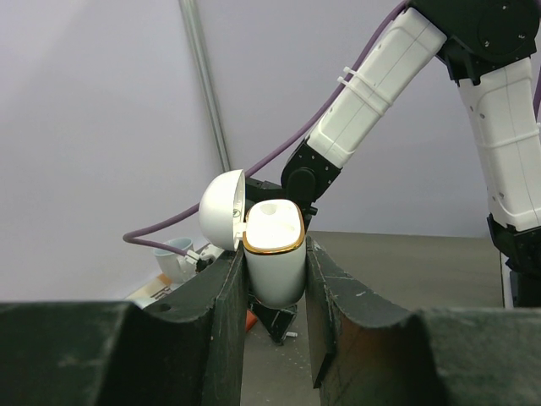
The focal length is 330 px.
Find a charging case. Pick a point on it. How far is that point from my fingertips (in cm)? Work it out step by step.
Where the fingertips would meet: at (276, 246), depth ≈ 14.9 cm
Charging case: at (271, 234), depth ≈ 11.9 cm
Forward = object depth − fingertip depth = 11.9 − 14.9 = -3.0 cm
Right of the fingertips ≈ -0.2 cm
Down from the fingertips ≈ -0.8 cm
Straight-line distance = √(forward² + right² + down²) = √((-3.0)² + (-0.2)² + (-0.8)²) = 3.1 cm
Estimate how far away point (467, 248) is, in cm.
65.7
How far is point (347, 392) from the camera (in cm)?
6.3
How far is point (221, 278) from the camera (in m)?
0.097
